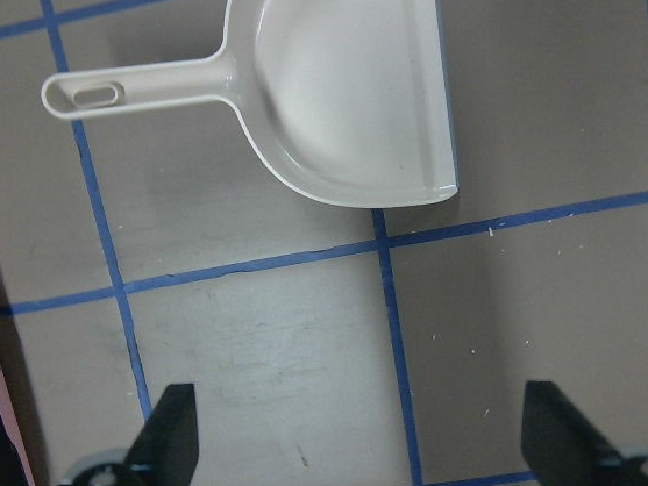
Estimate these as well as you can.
I want to know how far point (x=598, y=224) is from the camera. In cm, please. Tell me briefly. Answer: The range from the camera to point (x=598, y=224) is 45.7 centimetres.
I want to know how far point (x=535, y=1) is from the camera. In cm, please. Tell me briefly. Answer: The range from the camera to point (x=535, y=1) is 43.0 centimetres.
I want to know how far point (x=461, y=221) is from the camera. In cm, please. Tell me briefly. Answer: The range from the camera to point (x=461, y=221) is 46.2 centimetres.
I want to know how far point (x=593, y=77) is from the camera. In cm, please. Tell me briefly. Answer: The range from the camera to point (x=593, y=77) is 43.7 centimetres.
